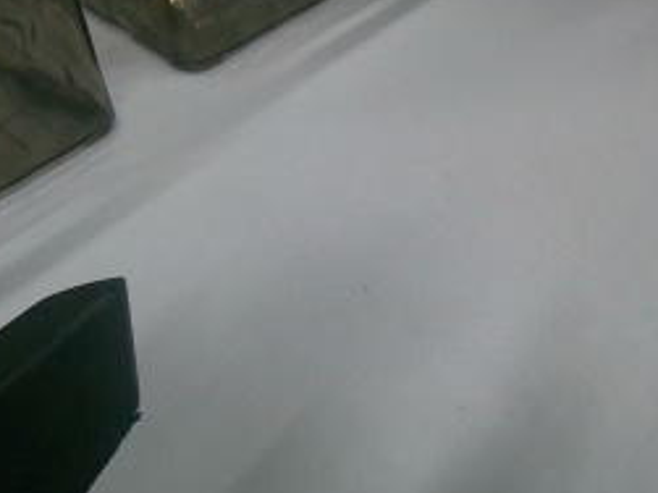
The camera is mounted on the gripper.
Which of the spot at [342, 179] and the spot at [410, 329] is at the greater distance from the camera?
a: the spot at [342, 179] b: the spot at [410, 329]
a: the spot at [342, 179]
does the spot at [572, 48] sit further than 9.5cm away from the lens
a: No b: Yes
b: Yes
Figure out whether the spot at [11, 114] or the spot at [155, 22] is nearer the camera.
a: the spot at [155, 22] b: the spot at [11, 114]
b: the spot at [11, 114]
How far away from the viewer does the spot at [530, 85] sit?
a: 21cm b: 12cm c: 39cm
a: 21cm
